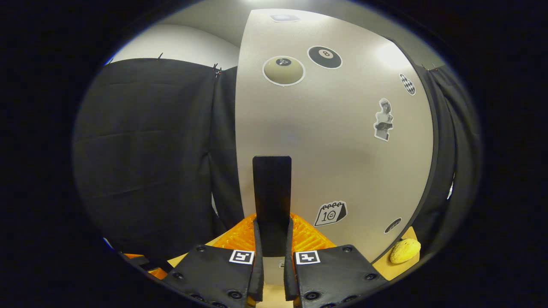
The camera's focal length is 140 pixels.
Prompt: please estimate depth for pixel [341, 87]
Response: around 129mm

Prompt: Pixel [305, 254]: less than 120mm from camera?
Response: yes

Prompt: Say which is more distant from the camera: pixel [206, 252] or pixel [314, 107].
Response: pixel [314, 107]

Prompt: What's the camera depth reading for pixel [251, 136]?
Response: around 139mm

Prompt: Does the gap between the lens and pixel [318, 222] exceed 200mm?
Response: no

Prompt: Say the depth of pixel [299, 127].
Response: around 137mm

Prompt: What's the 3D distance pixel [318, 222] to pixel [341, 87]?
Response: around 192mm

